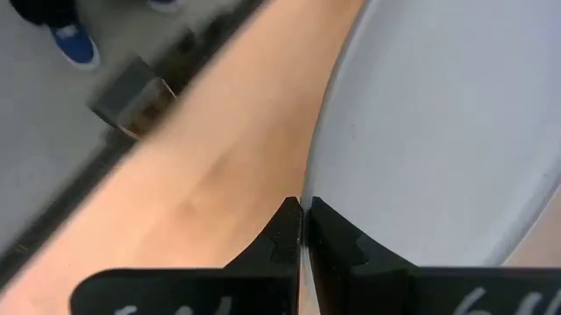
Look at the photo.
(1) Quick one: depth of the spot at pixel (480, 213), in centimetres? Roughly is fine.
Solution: 16
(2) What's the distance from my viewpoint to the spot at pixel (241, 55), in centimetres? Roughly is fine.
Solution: 24
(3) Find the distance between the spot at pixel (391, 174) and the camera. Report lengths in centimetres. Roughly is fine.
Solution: 12
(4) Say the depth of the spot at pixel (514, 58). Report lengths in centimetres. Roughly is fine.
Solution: 12
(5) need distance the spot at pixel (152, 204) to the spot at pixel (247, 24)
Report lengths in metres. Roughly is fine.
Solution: 0.17
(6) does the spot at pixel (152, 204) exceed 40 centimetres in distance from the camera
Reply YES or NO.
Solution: NO
